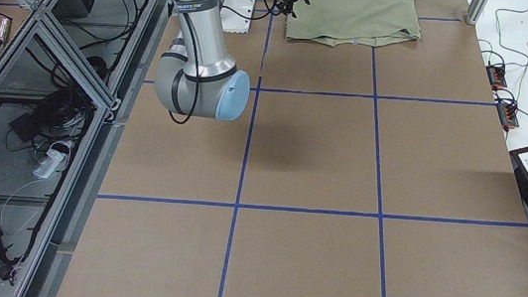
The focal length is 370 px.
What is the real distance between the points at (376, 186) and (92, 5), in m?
2.408
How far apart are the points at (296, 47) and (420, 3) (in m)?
0.568
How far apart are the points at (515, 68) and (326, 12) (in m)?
0.778
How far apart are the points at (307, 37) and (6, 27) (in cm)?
117.9
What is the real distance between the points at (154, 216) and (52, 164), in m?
1.211
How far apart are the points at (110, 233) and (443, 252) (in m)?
0.876
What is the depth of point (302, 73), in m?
1.295
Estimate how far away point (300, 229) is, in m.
0.981
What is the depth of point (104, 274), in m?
0.917
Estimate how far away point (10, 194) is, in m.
1.781
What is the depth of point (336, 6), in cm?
147.6
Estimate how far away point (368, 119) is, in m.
1.183
